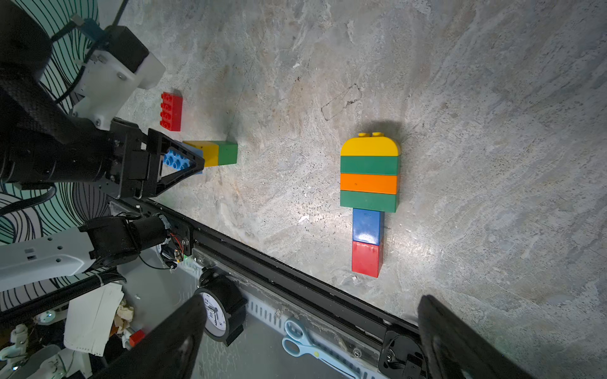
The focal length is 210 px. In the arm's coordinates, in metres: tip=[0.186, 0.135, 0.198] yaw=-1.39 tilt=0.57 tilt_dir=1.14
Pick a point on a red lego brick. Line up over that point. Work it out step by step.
Red lego brick: at (367, 254)
Going straight down, the gripper lands at: (378, 214)
Error right in the image ~ -0.010 m
Error up in the image ~ -0.048 m
Image right, in the arm's axes = (cos(yaw), sin(yaw)) = (cos(-1.39), sin(-1.39)) = (0.180, -0.984)
Image up, in the arm's axes = (-sin(yaw), cos(yaw)) = (0.984, 0.180)
Move = error right * image right + error up * image up = -0.010 * (0.180, -0.984) + (-0.048) * (0.984, 0.180) = (-0.049, 0.001) m
Target = tip + move = (0.186, 0.135) + (-0.049, 0.001) = (0.137, 0.136) m
Length of the move = sqrt((-0.049)**2 + 0.001**2) = 0.049 m
Lined up to begin with (within 0.02 m)? 0.049 >= 0.02, so no
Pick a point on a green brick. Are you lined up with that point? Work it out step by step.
Green brick: at (363, 200)
Going straight down, the gripper lands at: (378, 214)
Error right in the image ~ -0.017 m
Error up in the image ~ 0.013 m
Image right, in the arm's axes = (cos(yaw), sin(yaw)) = (cos(-1.39), sin(-1.39)) = (0.180, -0.984)
Image up, in the arm's axes = (-sin(yaw), cos(yaw)) = (0.984, 0.180)
Move = error right * image right + error up * image up = -0.017 * (0.180, -0.984) + 0.013 * (0.984, 0.180) = (0.010, 0.019) m
Target = tip + move = (0.186, 0.135) + (0.010, 0.019) = (0.196, 0.154) m
Length of the move = sqrt(0.010**2 + 0.019**2) = 0.021 m
Lined up (within 0.02 m)? 0.021 >= 0.02, so no
